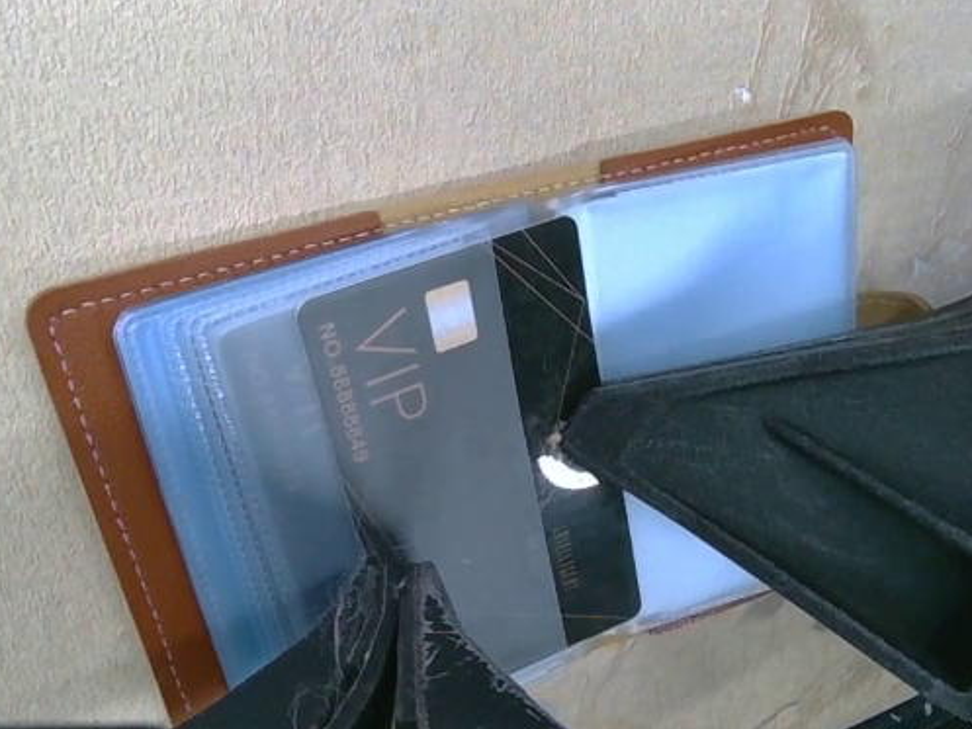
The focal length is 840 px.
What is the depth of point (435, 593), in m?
0.125
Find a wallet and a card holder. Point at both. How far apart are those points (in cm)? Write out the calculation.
Wallet: pixel (249, 362), depth ≈ 13.4 cm
Card holder: pixel (75, 313), depth ≈ 12.7 cm
Gap in the image plane ≈ 2.6 cm
Depth gap = 13.4 - 12.7 = 0.7 cm
Total distance = √(gap in the image plane² + depth gap²) = √(2.6² + 0.7²) = 2.7 cm
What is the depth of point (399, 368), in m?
0.144
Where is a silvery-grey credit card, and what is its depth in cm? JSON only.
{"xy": [444, 344], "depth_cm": 14.6}
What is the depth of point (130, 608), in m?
0.144
